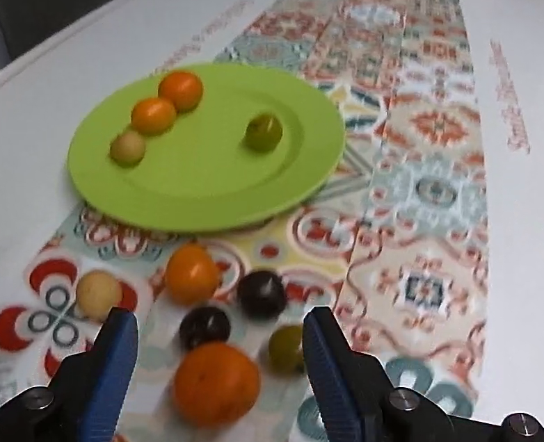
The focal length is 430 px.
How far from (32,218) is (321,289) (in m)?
0.221

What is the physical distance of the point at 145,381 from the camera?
0.693 ft

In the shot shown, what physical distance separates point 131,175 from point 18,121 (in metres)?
0.191

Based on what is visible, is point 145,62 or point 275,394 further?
point 145,62

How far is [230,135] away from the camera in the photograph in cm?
35.0

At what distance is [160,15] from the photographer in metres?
0.581

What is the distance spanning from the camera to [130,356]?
0.111 meters

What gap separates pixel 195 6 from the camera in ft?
1.981

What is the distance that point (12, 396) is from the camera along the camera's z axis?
196 mm

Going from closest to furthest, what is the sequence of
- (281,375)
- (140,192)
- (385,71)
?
(281,375), (140,192), (385,71)

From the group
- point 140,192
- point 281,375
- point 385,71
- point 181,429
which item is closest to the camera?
point 181,429

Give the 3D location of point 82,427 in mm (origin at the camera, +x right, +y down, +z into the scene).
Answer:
(-36, 41, 72)

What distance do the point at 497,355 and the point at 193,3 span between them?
63.5cm

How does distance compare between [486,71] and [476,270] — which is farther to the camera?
[486,71]

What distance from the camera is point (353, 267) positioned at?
10.38 inches

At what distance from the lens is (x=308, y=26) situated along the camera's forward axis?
1.738 feet

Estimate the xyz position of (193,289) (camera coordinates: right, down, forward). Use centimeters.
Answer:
(-4.2, 3.7, 22.9)

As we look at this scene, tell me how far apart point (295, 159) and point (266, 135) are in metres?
0.029

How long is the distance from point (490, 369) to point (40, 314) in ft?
0.888

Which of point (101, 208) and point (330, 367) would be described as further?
point (101, 208)

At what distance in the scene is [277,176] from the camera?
0.307 m

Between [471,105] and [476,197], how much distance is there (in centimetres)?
14.0

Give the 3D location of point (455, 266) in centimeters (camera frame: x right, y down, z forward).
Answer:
(12.0, 3.0, 26.2)
